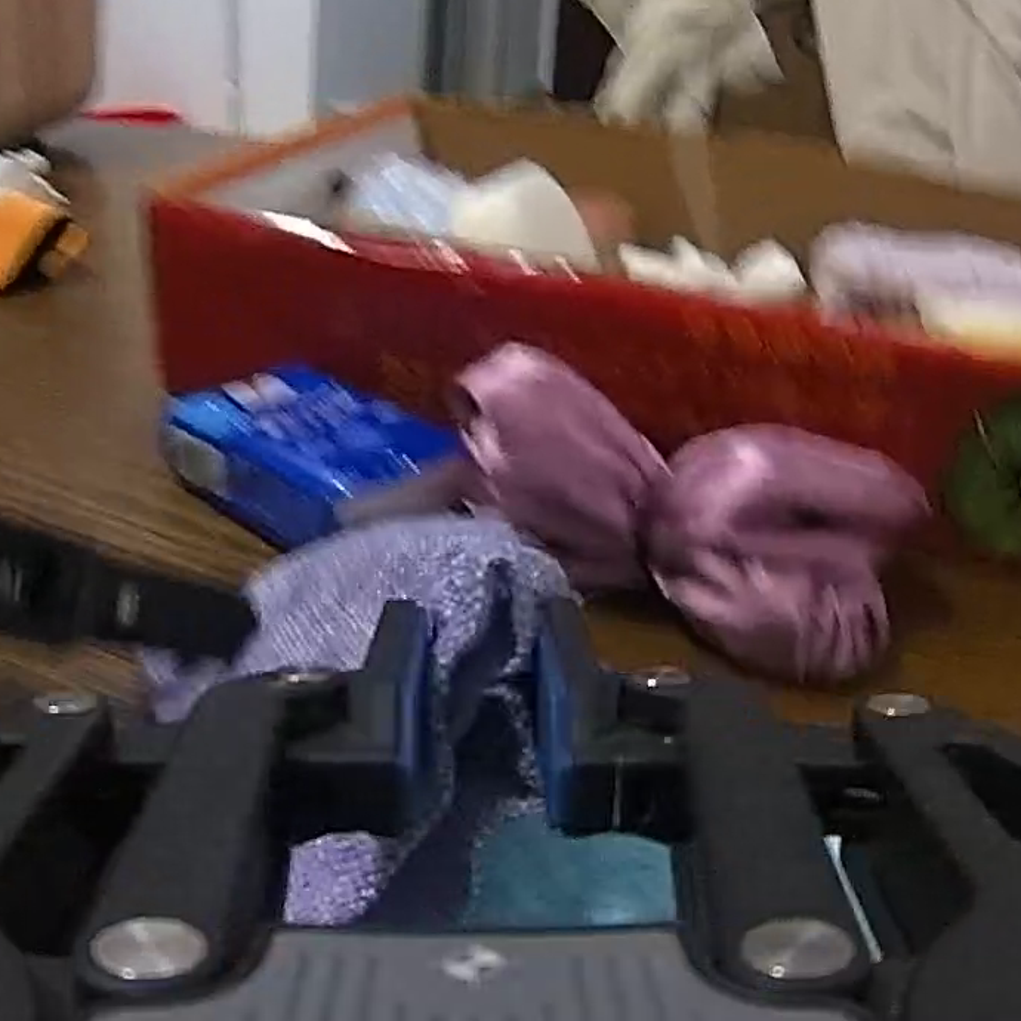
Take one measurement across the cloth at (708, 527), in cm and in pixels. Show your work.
Real size: about 10.6 cm
Opposite edges: (467, 450), (879, 582)
Size in the image = sqrt((879 - 467)^2 + (582 - 450)^2) = 433 px
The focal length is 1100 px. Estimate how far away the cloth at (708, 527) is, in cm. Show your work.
Distance = focal length * real size / size in the image = 1100 * 10.6 / 433 = 26.9 cm
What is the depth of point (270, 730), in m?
0.088
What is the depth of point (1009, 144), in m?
1.005
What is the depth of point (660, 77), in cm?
111.3
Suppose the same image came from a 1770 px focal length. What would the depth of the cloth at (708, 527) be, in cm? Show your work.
Distance = focal length * real size / size in the image = 1770 * 10.6 / 433 = 43.3 cm
